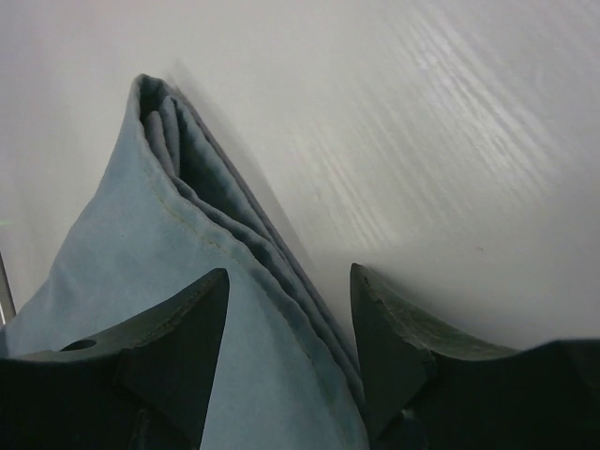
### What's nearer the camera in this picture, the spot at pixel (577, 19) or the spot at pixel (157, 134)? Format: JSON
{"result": "spot at pixel (577, 19)"}

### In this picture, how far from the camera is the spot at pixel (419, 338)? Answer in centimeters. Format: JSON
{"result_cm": 7.7}

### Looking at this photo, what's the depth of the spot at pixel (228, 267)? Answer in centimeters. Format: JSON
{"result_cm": 16.7}

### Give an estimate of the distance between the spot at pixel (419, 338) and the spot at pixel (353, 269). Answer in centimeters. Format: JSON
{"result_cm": 6.5}

